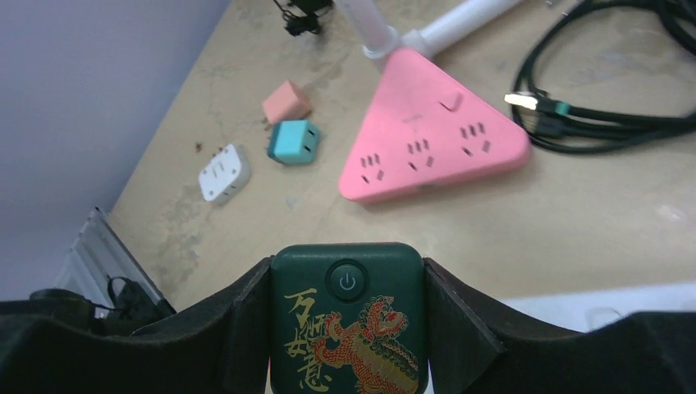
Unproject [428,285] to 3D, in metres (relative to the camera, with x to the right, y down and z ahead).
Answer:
(0.025, 0.028, 0.121)

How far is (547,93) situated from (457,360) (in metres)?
0.244

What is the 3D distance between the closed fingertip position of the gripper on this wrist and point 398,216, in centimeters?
16.3

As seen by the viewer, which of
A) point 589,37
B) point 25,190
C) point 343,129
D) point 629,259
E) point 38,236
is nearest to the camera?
point 629,259

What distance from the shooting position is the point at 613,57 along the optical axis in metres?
0.255

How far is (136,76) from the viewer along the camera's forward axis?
0.538m

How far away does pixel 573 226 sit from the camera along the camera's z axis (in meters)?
0.237

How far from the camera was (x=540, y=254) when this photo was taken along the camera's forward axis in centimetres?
24.2

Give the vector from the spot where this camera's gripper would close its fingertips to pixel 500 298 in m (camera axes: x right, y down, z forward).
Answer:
(0.103, 0.041, 0.099)

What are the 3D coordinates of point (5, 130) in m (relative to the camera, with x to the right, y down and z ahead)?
(-0.455, -0.093, 0.459)

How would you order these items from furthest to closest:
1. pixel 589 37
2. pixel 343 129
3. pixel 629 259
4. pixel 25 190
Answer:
pixel 25 190 > pixel 343 129 > pixel 589 37 > pixel 629 259

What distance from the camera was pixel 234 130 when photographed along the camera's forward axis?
0.458 m

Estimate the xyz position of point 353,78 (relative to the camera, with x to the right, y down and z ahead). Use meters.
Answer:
(-0.002, -0.132, 0.379)

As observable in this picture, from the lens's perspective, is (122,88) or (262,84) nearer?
(262,84)

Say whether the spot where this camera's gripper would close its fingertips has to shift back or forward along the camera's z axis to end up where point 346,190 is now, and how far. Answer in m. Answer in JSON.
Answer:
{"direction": "forward", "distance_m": 0.153}

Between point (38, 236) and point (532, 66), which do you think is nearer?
point (532, 66)

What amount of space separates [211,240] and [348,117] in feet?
0.706

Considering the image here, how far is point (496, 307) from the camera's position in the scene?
90 mm

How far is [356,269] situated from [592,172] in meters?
0.203

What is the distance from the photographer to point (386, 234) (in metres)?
0.306

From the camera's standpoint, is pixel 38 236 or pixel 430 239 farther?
pixel 38 236

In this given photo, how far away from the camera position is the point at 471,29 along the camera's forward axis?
30.6cm

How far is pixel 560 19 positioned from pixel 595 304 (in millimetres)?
212

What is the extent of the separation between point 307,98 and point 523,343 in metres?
0.388

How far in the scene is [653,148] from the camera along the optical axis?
227mm

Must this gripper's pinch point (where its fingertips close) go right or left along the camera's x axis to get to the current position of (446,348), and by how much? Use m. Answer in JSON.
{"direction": "right", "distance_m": 0.027}

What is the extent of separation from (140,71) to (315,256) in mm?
562
